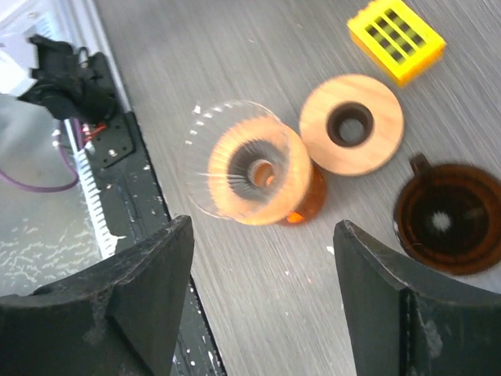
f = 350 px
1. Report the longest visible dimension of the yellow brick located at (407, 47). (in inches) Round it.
4
